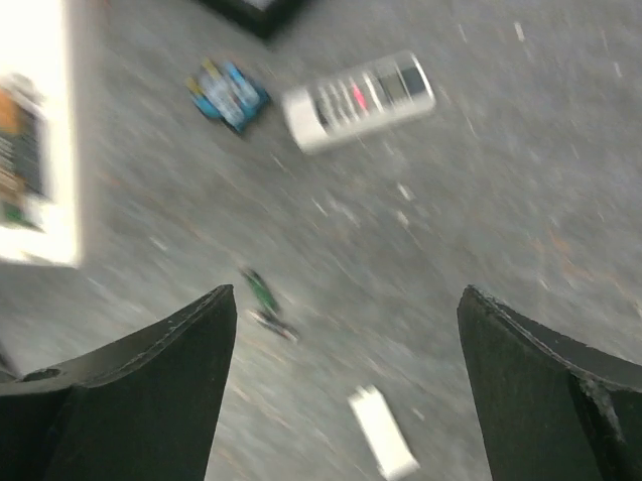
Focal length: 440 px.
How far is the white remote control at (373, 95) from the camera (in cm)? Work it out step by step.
Real size: about 13.5 cm
Edges: (288, 126), (426, 77)
Size in pixels = sqrt((426 - 288)^2 + (126 - 77)^2) = 146 px
Depth = focal length * real size / size in pixels = 440 * 13.5 / 146 = 40.7 cm
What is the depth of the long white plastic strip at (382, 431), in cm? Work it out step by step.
Real size: about 2.6 cm
Edges: (367, 439), (397, 424)
Size in pixels = sqrt((397 - 367)^2 + (439 - 424)^2) = 34 px
Depth = focal length * real size / size in pixels = 440 * 2.6 / 34 = 33.6 cm
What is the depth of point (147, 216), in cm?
40.5
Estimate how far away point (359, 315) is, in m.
0.362
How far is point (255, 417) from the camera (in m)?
0.346
